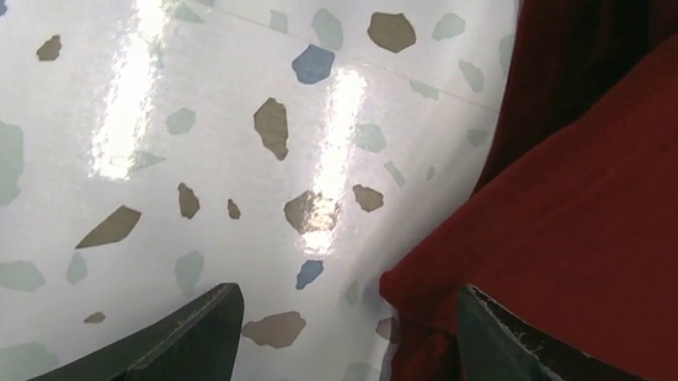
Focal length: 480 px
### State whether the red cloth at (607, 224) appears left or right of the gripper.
right

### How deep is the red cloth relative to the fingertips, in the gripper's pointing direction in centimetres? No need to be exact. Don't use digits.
four centimetres

